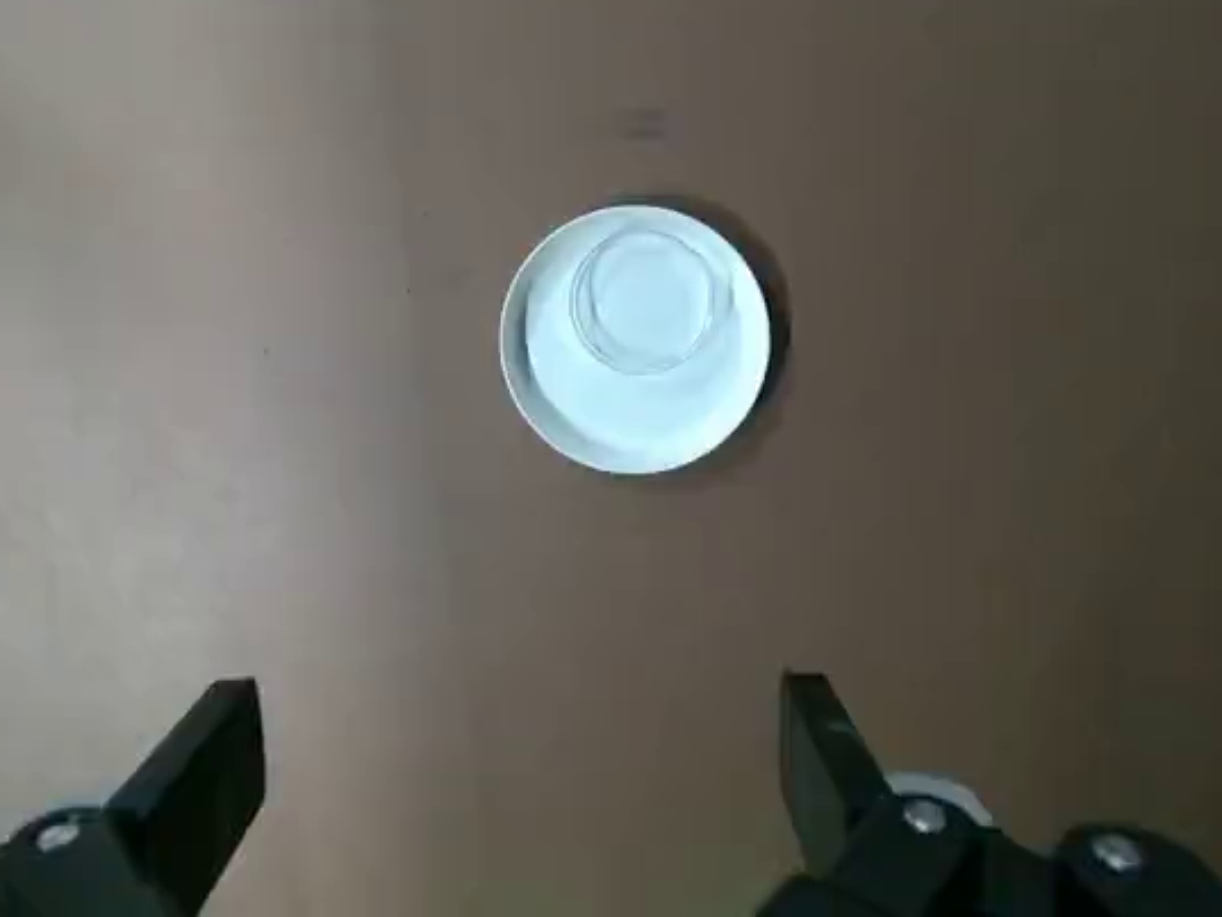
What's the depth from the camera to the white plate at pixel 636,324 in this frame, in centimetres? 61.8 cm.
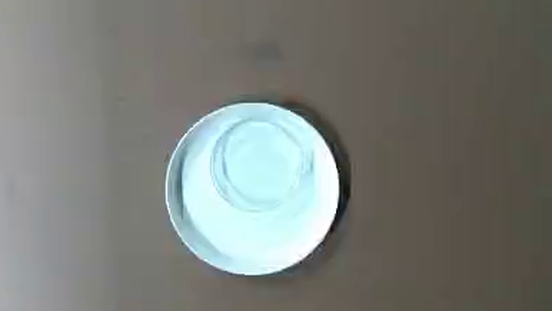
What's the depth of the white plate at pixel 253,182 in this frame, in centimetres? 60.5 cm.
